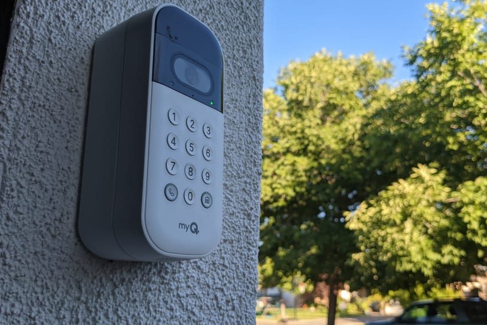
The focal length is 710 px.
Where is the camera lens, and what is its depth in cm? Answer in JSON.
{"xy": [192, 73], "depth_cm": 46.9}
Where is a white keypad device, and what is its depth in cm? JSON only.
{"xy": [154, 139], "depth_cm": 42.4}
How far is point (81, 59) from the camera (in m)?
0.47
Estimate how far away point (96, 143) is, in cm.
44.7
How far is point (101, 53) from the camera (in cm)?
46.5
